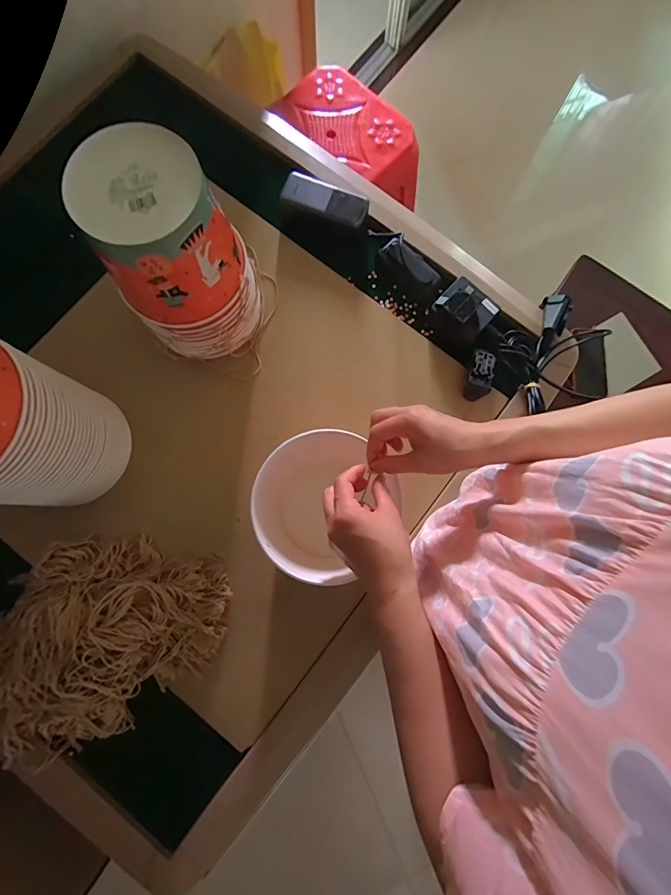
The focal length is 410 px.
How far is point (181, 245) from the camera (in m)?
0.43
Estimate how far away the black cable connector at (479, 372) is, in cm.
59.4
